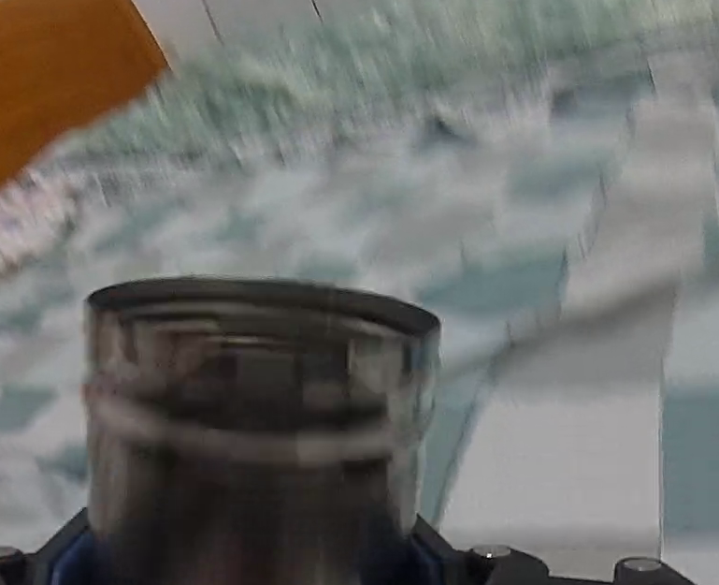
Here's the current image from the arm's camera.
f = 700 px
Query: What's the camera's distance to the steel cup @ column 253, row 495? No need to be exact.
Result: Roughly 9 cm from the viewpoint.
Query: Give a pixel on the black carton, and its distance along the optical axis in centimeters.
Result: I can't answer that: there isn't a black carton in the photo.
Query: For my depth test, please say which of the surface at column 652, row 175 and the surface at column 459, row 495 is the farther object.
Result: I think the surface at column 652, row 175.
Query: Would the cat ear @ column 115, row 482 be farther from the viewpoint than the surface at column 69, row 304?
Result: No cat ear in view, so I can't say.
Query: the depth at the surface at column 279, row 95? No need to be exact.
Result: The depth is 115 cm.
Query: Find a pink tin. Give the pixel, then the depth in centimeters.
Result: There isn't a pink tin in this view.
